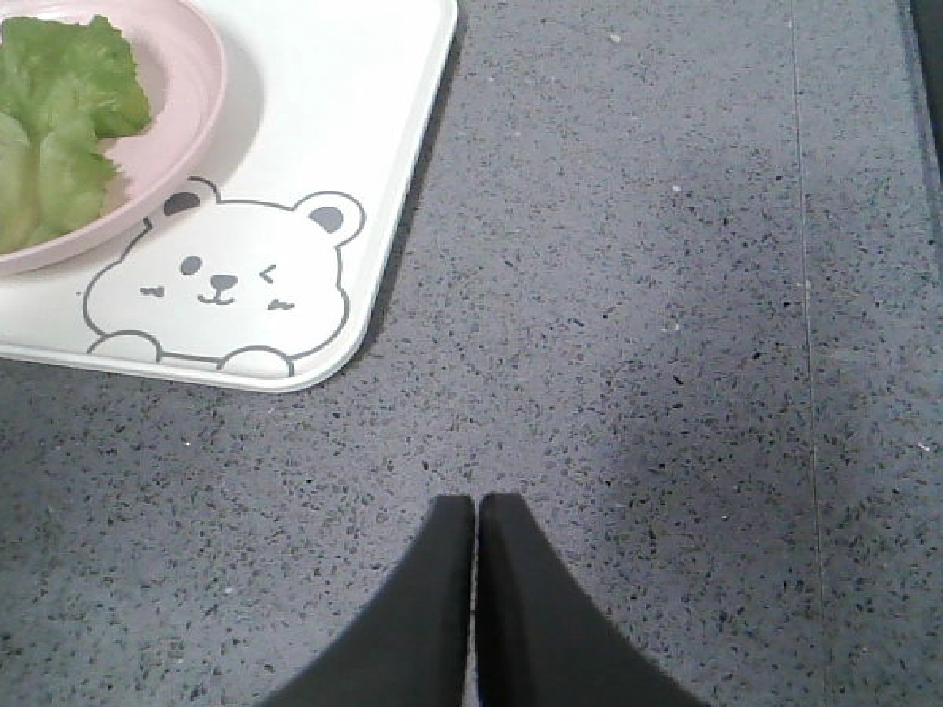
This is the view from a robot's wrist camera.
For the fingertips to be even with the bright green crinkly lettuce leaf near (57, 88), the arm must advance 30.1 cm.
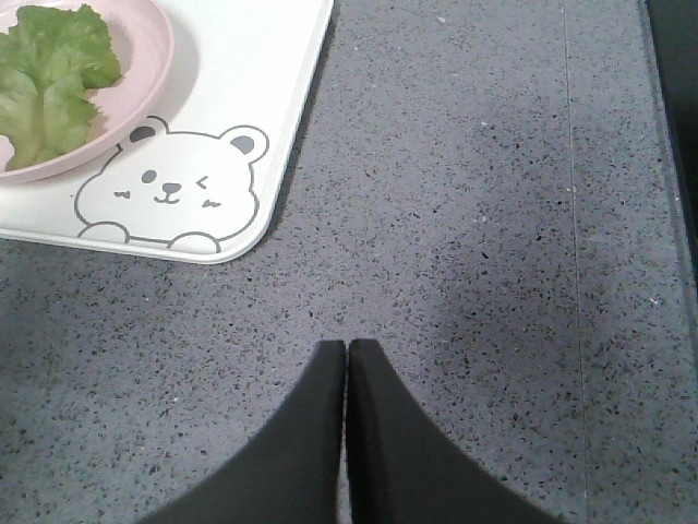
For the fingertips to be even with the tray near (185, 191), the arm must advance 22.6 cm.
